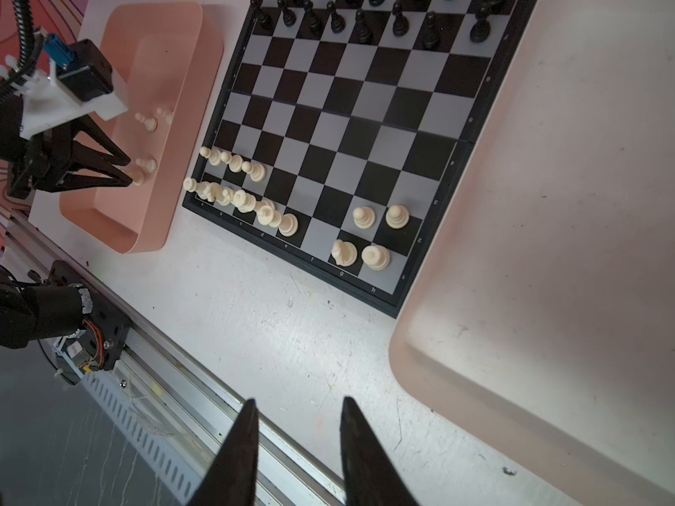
alignment offset from the gripper's centerline to the board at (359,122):
Right: 0.055 m; up: 0.072 m.
the pawn at (337,20) ahead of fingertips along the gripper's pointing direction:
0.233 m.
Cam view up-or-down from the tool axis for the pawn at (337,20):
Up.
the pawn at (337,20) lateral offset from the fingertips:
Right: 0.038 m.
